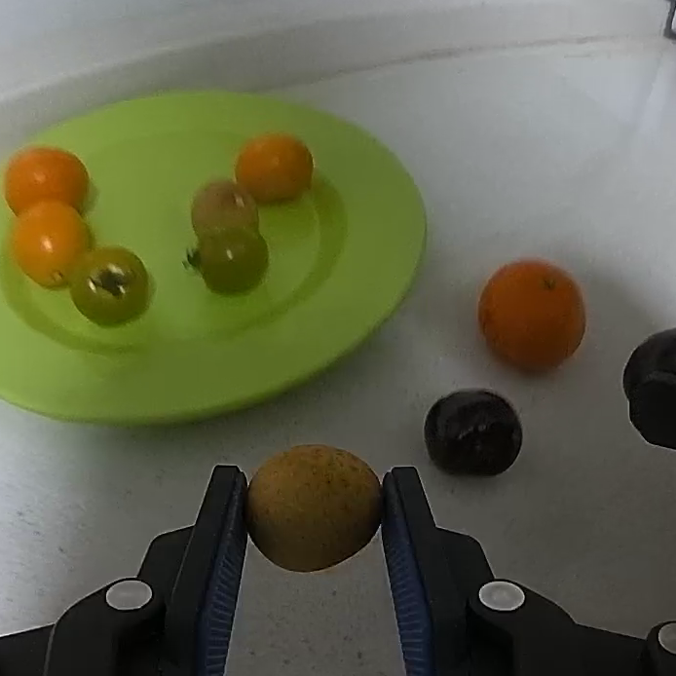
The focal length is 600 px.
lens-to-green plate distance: 20 cm
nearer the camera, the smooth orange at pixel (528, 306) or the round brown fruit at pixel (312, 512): The round brown fruit
